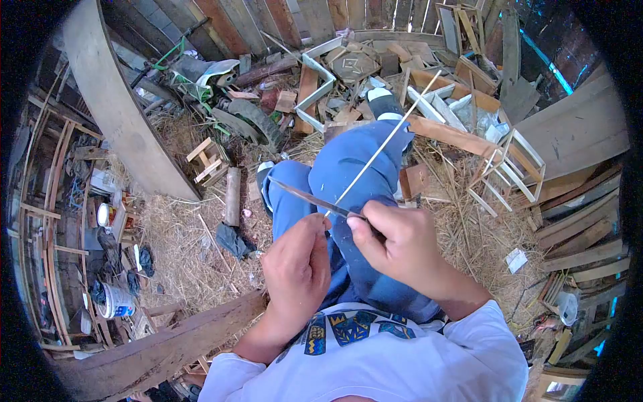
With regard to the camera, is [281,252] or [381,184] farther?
[381,184]

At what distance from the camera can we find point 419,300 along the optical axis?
1.081 ft

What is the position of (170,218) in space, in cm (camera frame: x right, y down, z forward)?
(-95.4, 8.9, 103.6)

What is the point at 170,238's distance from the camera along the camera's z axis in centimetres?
104.8

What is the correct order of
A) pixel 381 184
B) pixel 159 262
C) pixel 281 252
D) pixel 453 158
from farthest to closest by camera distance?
pixel 159 262 > pixel 453 158 > pixel 381 184 > pixel 281 252

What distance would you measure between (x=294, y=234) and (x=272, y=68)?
4.354ft

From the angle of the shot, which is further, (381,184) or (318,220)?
(381,184)

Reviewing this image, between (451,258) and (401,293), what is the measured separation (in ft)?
2.069

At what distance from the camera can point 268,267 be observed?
0.669 feet

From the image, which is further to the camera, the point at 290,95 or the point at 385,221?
the point at 290,95

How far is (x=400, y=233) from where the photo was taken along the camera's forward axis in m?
0.197

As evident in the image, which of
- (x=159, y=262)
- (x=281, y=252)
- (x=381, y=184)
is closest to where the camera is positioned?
(x=281, y=252)

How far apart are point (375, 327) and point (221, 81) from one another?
0.928 metres

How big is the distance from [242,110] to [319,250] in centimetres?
84.1

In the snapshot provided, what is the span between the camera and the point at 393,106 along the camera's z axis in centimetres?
65.9

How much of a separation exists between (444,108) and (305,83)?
766mm

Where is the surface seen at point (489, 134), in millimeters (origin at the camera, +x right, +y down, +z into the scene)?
(929, -387, 810)

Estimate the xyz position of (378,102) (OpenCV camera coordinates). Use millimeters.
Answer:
(206, -374, 677)

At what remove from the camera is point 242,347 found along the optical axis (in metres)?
0.281

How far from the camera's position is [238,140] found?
1.160m

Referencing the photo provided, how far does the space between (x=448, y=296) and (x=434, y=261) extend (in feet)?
0.271

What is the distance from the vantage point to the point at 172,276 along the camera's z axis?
0.999 metres

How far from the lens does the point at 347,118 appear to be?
0.983m
